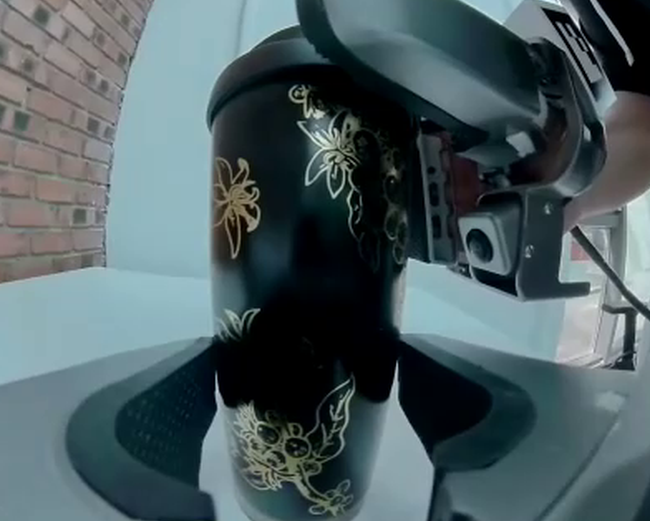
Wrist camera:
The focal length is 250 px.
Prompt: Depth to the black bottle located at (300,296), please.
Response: Maybe 0.09 m.

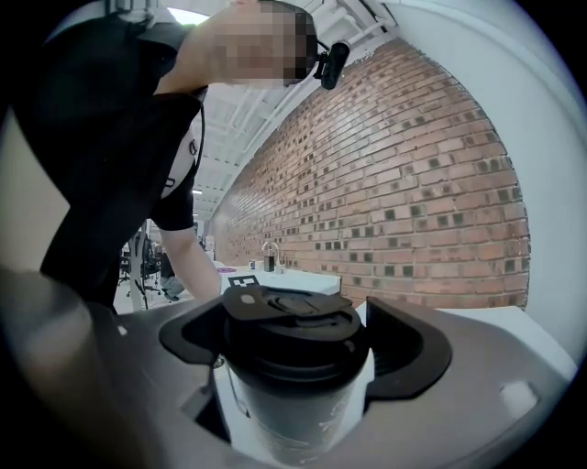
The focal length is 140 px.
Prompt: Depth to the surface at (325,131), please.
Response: Maybe 0.85 m.

